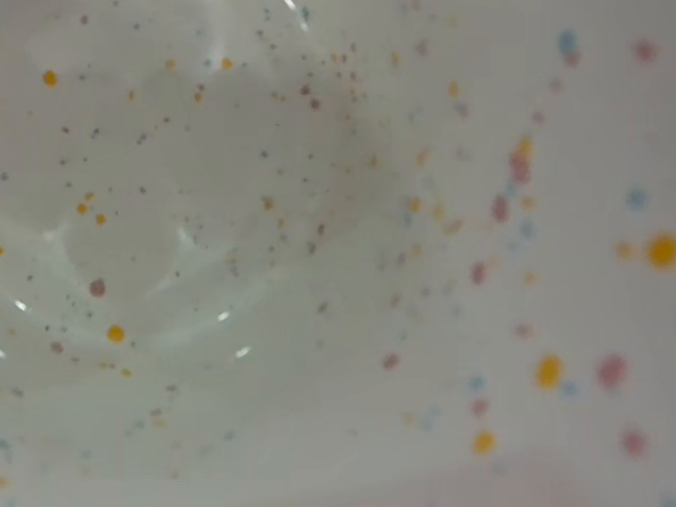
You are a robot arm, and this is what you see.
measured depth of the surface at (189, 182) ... 11.8 cm
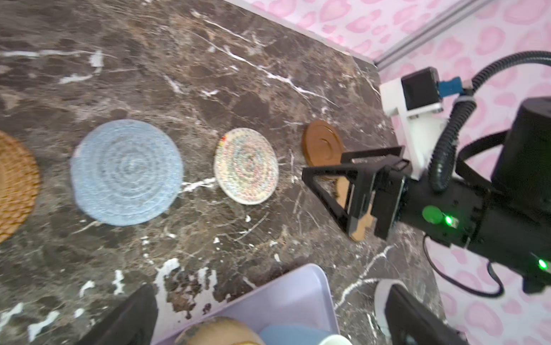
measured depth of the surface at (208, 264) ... 28.6 cm
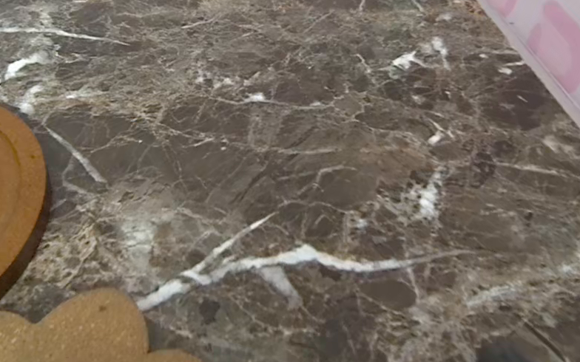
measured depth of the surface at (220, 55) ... 27.7 cm
